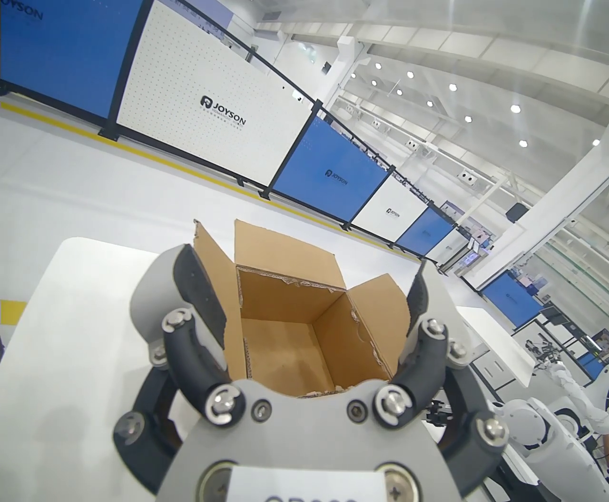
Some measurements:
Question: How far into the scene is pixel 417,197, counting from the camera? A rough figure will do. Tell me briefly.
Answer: Close to 12 ft.

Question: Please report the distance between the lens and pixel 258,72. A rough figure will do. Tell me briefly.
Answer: Estimated at 6 ft.

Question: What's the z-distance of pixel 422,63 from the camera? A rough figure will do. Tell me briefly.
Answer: The depth is 17 ft.

